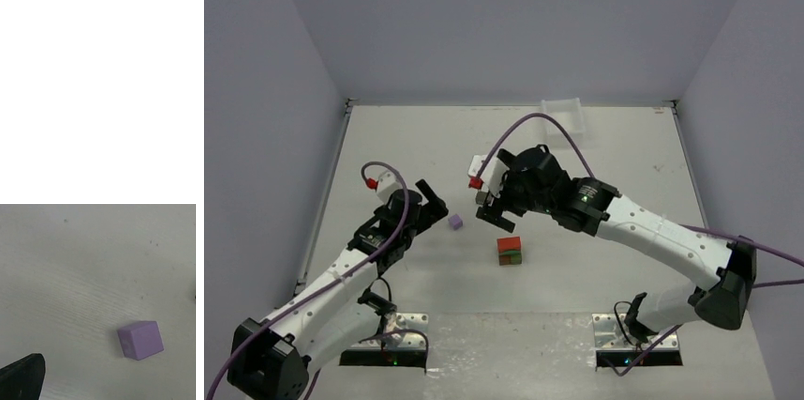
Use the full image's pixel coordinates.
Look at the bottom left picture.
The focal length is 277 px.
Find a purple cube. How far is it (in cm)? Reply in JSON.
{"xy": [140, 339], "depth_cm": 24.9}
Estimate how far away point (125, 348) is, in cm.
26.4
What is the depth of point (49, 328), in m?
0.243
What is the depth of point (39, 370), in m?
0.156
